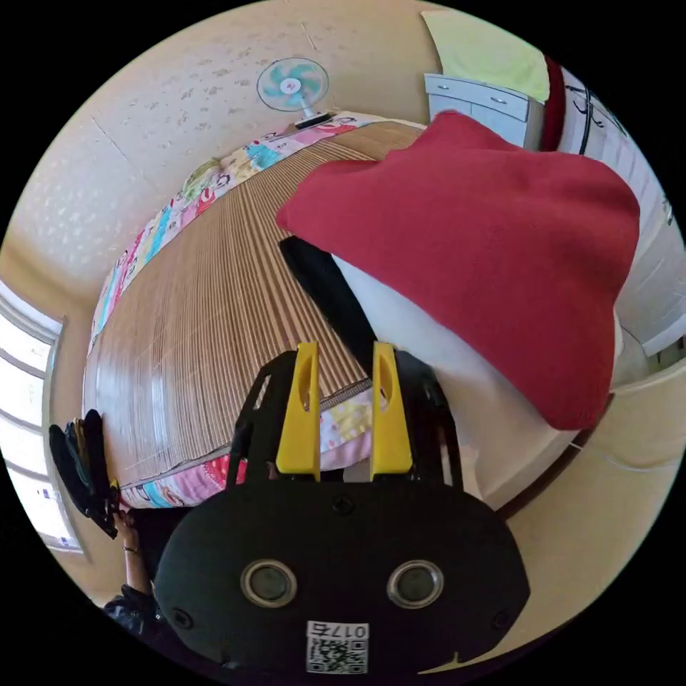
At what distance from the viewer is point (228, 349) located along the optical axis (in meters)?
0.301

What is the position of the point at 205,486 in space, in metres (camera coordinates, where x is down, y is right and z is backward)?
(0.222, -0.228, -0.233)

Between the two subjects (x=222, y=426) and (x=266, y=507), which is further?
(x=222, y=426)

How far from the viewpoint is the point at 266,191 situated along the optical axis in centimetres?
45.2

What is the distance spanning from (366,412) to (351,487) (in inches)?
7.18

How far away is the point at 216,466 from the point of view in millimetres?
242

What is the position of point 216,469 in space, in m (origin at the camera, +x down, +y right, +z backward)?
(0.184, -0.200, -0.240)

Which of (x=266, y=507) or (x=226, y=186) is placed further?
(x=226, y=186)

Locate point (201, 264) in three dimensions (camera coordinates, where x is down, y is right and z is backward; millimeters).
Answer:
(-220, -369, -410)

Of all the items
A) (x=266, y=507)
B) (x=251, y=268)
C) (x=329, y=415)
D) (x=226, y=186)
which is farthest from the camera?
(x=226, y=186)

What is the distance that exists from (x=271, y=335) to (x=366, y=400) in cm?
16.8

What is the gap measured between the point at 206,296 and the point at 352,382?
0.361 m

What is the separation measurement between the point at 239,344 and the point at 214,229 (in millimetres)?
437

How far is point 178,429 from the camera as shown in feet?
0.915

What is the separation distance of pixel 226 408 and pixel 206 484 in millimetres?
138

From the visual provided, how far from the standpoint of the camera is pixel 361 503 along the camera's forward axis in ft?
0.146

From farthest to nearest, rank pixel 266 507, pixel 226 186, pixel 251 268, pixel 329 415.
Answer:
pixel 226 186
pixel 251 268
pixel 329 415
pixel 266 507

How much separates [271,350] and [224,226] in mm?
443

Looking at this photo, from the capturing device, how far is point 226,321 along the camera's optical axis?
12.59 inches

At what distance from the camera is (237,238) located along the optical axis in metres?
0.401

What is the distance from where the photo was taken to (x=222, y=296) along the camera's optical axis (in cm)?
34.5

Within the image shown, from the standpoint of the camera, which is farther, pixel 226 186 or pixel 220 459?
pixel 226 186

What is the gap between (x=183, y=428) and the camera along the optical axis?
0.276 metres
